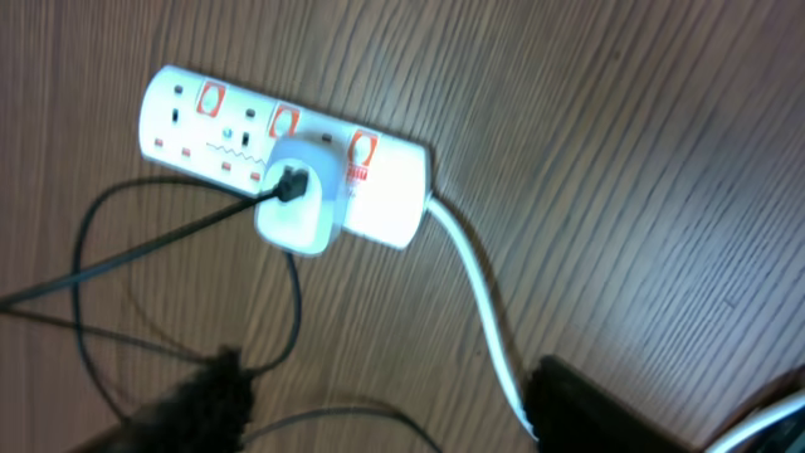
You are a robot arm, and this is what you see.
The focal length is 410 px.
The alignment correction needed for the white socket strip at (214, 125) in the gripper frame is 12.5 cm to the left and 1.9 cm up.
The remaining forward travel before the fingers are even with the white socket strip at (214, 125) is 20.3 cm.
